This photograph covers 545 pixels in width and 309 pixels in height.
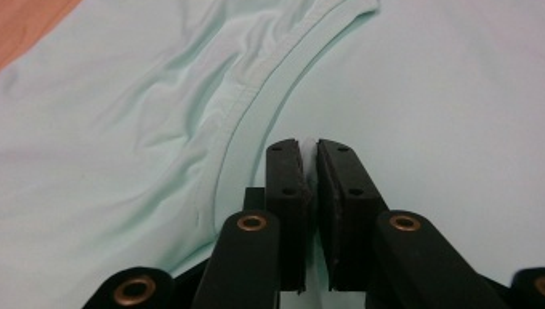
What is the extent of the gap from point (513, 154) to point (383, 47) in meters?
0.074

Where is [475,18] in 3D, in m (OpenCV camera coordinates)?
(0.098, -0.066, 0.167)

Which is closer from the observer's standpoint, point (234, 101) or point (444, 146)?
point (444, 146)

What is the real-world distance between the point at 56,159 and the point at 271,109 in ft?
0.288

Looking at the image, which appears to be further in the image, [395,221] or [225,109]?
[225,109]

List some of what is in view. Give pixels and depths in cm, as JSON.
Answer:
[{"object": "shirt", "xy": [459, 72], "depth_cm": 14.8}]

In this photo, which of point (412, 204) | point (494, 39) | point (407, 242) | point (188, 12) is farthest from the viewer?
point (188, 12)

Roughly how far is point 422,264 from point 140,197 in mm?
93

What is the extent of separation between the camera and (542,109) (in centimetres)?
12.8

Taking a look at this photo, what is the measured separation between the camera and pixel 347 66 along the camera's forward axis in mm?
157

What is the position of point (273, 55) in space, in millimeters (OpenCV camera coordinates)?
(0, -46, 163)

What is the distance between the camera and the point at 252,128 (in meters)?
0.137

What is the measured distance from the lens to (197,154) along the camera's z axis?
0.433 ft

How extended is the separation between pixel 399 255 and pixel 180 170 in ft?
0.283

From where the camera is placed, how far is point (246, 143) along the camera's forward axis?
0.132m

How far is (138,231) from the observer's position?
11.3 cm

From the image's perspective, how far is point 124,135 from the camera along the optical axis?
0.141m

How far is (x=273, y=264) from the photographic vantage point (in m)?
0.064
